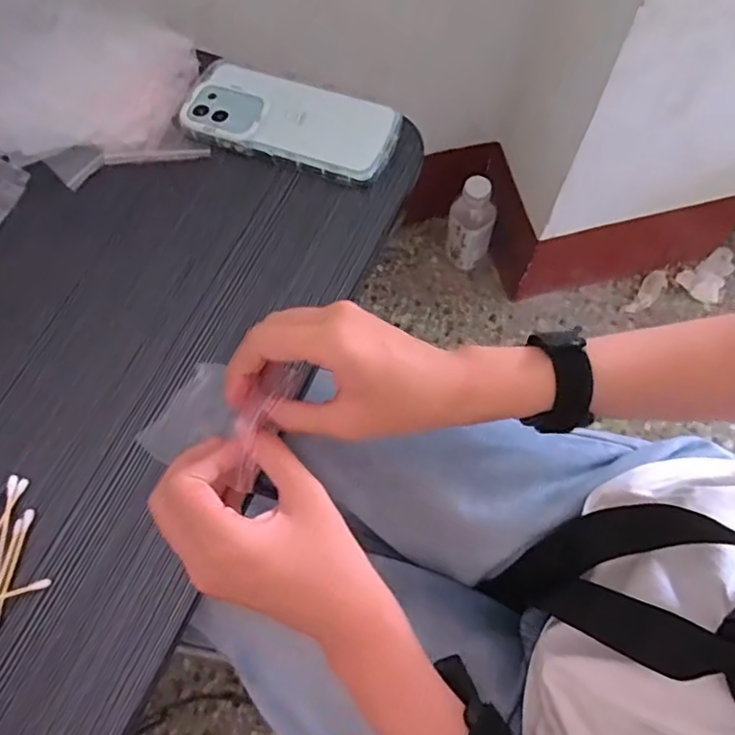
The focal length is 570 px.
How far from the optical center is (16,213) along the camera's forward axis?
1.468ft

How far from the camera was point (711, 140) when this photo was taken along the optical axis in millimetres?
703

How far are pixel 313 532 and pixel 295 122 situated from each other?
0.33m

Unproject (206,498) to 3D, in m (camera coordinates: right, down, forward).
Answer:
(-0.076, 0.062, 0.266)

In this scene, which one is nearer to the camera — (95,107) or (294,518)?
(294,518)

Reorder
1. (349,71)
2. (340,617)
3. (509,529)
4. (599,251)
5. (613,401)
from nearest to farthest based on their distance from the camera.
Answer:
(340,617) → (613,401) → (509,529) → (349,71) → (599,251)

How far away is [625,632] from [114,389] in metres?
0.35

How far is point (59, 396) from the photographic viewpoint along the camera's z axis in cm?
38.9

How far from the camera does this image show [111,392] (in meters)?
0.39

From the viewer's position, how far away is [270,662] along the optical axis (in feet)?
1.20

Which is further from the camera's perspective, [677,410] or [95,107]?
[95,107]

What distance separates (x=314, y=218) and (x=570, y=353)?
0.729 ft

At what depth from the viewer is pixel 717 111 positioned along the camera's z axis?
0.66m

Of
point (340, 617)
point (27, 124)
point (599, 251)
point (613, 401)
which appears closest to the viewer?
point (340, 617)

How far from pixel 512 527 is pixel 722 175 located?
65.4 cm

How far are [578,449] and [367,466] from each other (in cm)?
15.6

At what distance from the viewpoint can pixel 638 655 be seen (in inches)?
11.32

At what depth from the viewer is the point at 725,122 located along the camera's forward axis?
0.68 m

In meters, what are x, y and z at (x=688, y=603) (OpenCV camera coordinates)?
(0.179, 0.132, 0.308)

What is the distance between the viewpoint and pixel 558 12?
0.58 meters

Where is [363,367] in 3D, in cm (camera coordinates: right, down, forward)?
(-0.2, 0.0, 28.6)

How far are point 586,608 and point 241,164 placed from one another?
1.298 ft

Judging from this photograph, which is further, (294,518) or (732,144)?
(732,144)
